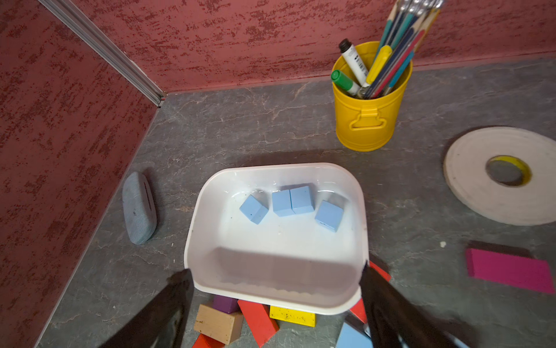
How far is point x=469, y=215 located from point x=394, y=20 in centimeters? Format: JSON -> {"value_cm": 23.6}
How far is point x=99, y=66 from point x=265, y=41 in centimeters? Format: JSON -> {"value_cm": 45.3}
Would you say point x=313, y=158 sits under 48 centimeters away from the camera? Format: JSON -> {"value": true}
Give the depth of point x=99, y=66 relative to the camera. Report lengths in centimeters. Format: JSON -> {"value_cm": 50.6}
What's the distance from my viewpoint to point x=468, y=193 in centimeters? Format: JSON -> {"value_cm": 24.6}
Depth to point x=470, y=153, please. Report lengths in centimeters. Format: JSON -> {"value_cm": 26.3}
For point x=265, y=41 and point x=394, y=20, which is farther from the camera? Format: JSON -> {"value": "point x=265, y=41"}
